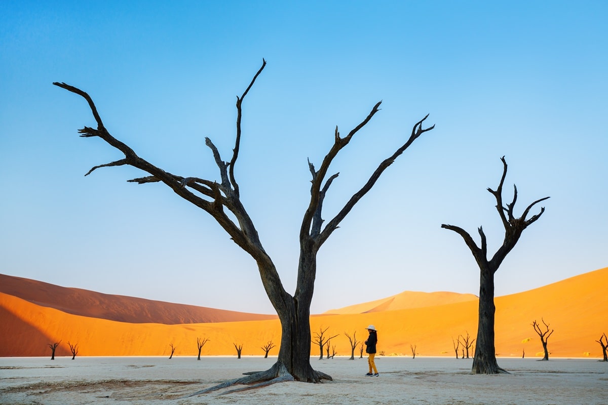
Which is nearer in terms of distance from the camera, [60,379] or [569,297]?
[60,379]

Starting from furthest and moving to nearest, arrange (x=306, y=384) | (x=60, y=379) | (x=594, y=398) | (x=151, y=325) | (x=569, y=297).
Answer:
(x=151, y=325) > (x=569, y=297) > (x=60, y=379) > (x=306, y=384) > (x=594, y=398)

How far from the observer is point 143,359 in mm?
40969

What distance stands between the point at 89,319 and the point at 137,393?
2403 inches

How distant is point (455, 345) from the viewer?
5009 cm

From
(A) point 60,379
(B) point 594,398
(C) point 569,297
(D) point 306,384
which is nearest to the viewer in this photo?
(B) point 594,398

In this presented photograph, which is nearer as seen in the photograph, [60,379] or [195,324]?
[60,379]

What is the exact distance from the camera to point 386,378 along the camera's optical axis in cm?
1399

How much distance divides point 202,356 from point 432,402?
1866 inches

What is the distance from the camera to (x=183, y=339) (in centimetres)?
6325

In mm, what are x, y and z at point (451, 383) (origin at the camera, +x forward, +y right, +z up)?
(11961, 3533, -4360)

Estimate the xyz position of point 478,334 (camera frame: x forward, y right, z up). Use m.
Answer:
(17.03, 5.97, -4.51)

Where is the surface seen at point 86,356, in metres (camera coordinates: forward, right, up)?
(51.22, -22.37, -15.86)

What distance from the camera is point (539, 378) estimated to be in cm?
1398

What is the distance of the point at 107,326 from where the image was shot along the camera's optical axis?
213ft

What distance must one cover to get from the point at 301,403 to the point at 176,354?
5556 centimetres

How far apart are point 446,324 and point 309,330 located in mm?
49682

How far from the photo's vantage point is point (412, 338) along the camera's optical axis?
56.6 metres

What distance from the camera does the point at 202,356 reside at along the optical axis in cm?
5162

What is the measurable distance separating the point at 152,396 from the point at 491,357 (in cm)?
1107

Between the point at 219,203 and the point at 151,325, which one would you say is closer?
the point at 219,203

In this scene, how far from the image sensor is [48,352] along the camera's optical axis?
182ft

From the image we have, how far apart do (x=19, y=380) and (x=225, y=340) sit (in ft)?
170
